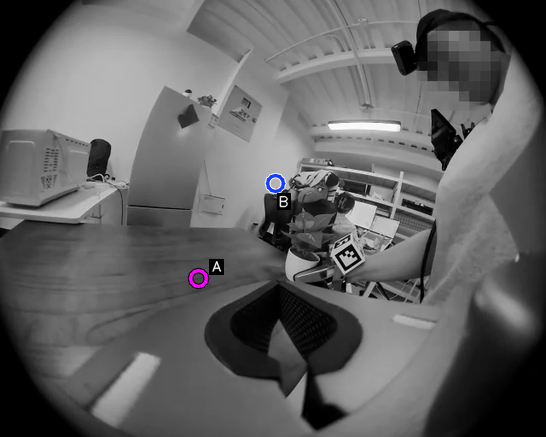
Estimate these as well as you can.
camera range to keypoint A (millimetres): 249
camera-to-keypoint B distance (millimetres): 2289
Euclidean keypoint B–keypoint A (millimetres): 2183
